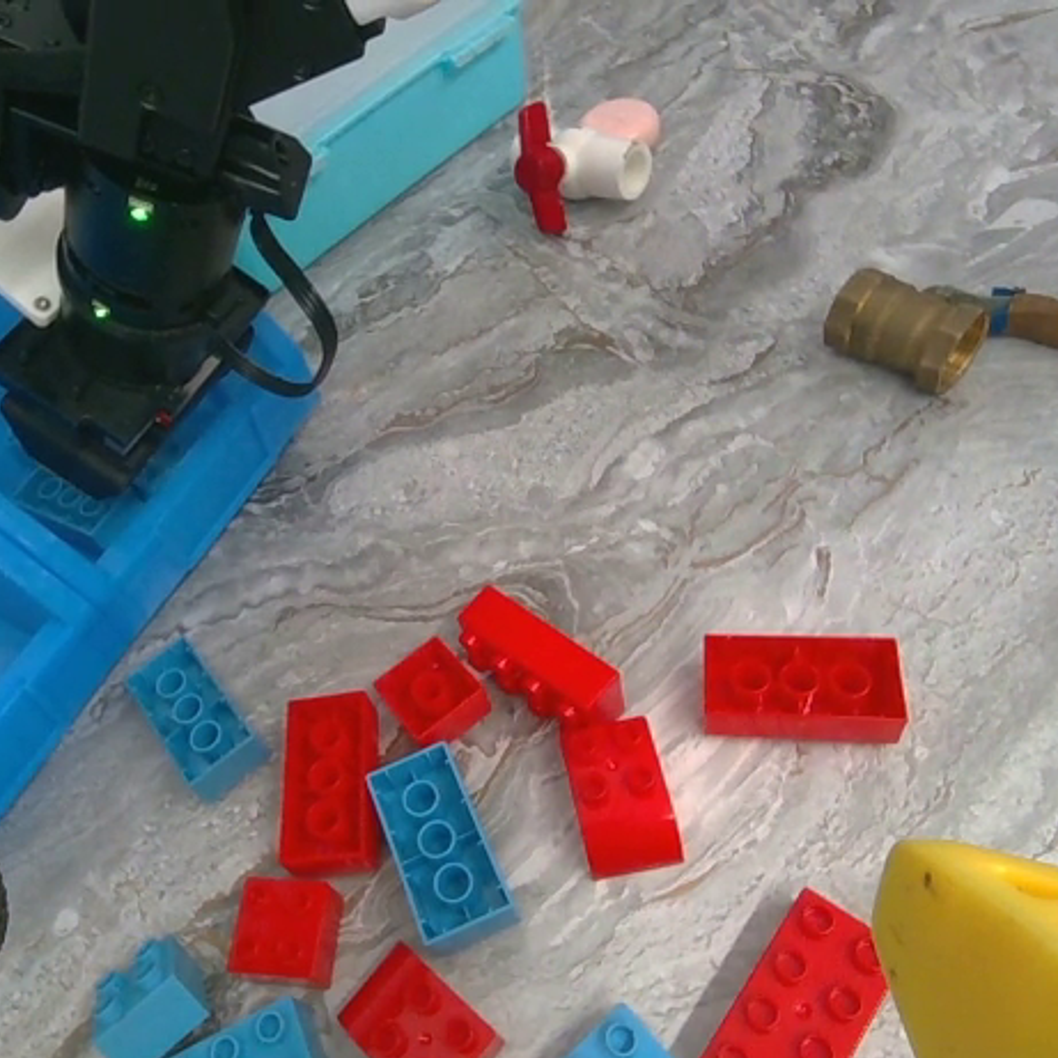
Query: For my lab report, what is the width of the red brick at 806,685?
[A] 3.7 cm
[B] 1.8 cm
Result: A
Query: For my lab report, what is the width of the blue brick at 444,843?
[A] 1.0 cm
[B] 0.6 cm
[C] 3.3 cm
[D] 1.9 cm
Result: C
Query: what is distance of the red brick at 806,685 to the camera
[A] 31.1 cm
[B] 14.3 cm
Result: A
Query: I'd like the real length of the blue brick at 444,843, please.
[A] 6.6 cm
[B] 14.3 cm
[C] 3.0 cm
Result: A
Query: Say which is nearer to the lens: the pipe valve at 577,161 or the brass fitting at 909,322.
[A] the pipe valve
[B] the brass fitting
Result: B
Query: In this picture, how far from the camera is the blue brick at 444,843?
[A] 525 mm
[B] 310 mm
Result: B
